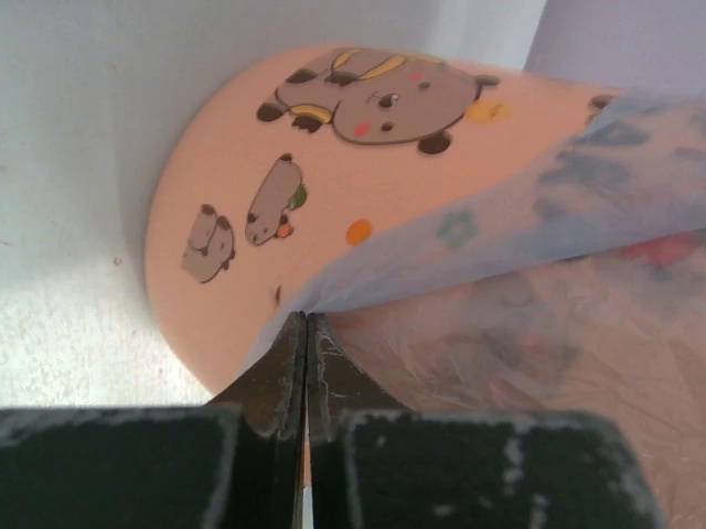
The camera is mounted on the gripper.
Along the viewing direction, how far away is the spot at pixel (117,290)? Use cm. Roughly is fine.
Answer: Maybe 22 cm.
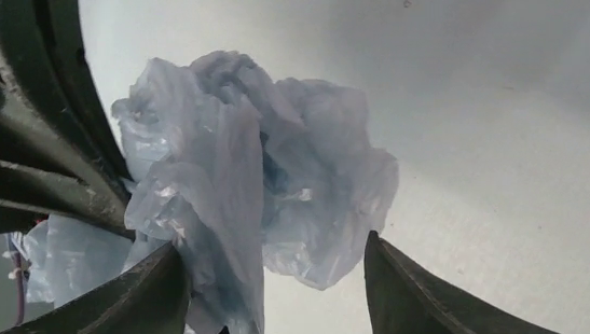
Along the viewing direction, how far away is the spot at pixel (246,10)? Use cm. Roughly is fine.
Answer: Maybe 33 cm.
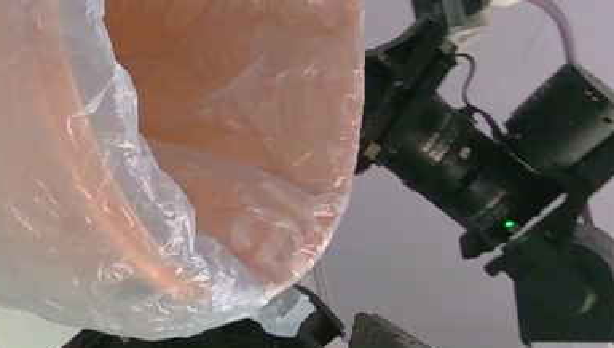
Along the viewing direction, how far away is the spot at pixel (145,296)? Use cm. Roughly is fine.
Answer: Maybe 22 cm.
